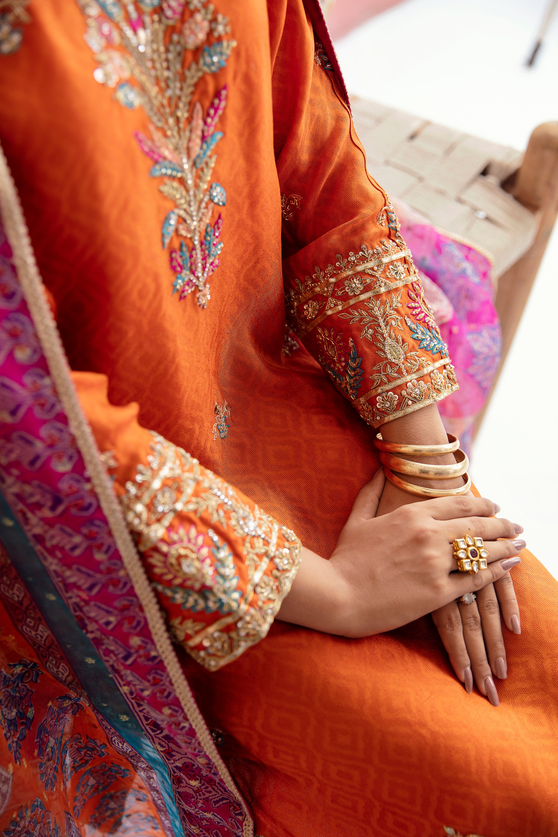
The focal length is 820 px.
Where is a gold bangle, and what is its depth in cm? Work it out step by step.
Position in the image: (427, 468)
Edges: (382, 464), (466, 469)
Size in pixels = √((466 - 382)² + (469 - 464)²) = 84 px
True size ≈ 6.6 cm
Depth = focal length × true size / size in pixels = 820 × 6.6 / 84 = 64.4 cm
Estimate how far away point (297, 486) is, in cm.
65.4
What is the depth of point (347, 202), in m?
0.649
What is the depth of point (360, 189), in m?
0.650
